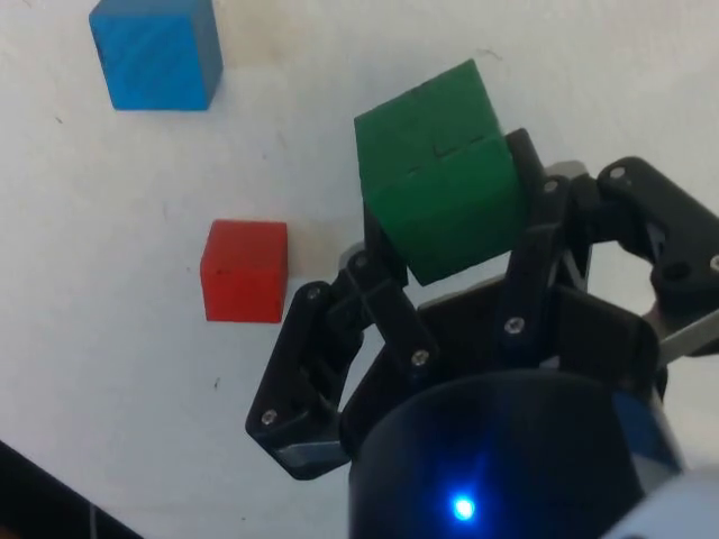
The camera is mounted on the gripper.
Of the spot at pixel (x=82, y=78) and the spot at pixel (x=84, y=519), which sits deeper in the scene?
The more distant is the spot at pixel (x=84, y=519).

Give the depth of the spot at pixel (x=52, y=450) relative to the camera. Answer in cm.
63.7 cm, roughly.

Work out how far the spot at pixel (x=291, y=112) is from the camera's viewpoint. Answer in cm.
40.7 cm.

